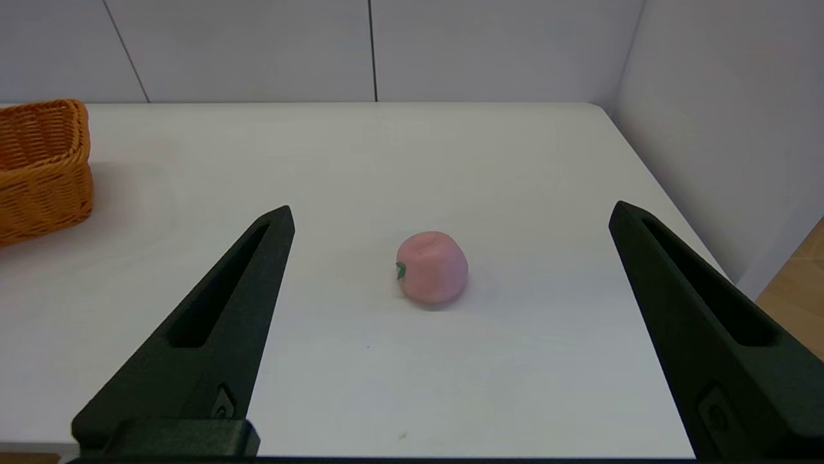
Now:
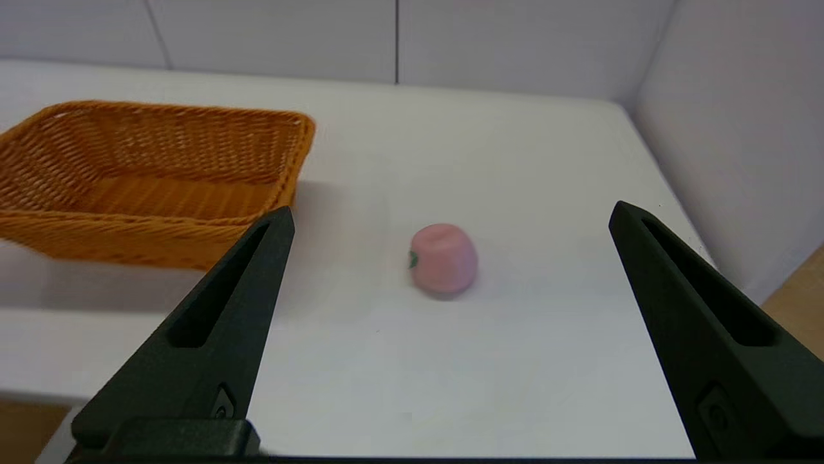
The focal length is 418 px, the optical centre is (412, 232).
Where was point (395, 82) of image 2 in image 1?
[375, 99]
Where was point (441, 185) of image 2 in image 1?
[426, 194]
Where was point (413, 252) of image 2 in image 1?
[400, 263]
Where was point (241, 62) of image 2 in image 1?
[218, 83]
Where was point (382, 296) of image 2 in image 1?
[370, 310]
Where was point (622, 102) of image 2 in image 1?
[602, 103]
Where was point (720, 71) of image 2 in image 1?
[696, 67]
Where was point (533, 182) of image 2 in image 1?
[520, 186]
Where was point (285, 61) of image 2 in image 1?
[263, 81]
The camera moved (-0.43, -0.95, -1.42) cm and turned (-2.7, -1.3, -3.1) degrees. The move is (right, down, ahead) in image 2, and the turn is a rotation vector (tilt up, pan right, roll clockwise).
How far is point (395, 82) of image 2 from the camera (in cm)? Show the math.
Same point in image 1: (375, 99)
Lens distortion: small
Without the rotation = (375, 99) rotated by (2.7, 1.3, 3.1) degrees = (392, 76)
Disparity in y = 76 - 82 = -6 px, too small to triangulate
Depth ≈ 68.4 cm
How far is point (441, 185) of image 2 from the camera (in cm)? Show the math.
Same point in image 1: (426, 194)
Lens distortion: small
Without the rotation = (426, 194) rotated by (2.7, 1.3, 3.1) degrees = (438, 175)
Disparity in y = 175 - 185 = -10 px
Pixels from centre = 175 - 232 = -57 px
Depth = (focal length × move down - pixels from centre × move ahead) / disparity = (418 × (-0.95) - (-57) × (-1.42)) / (-10) = (-397.1 - 80.94) / (-10) = -478.04 / (-10) = 47.8 cm
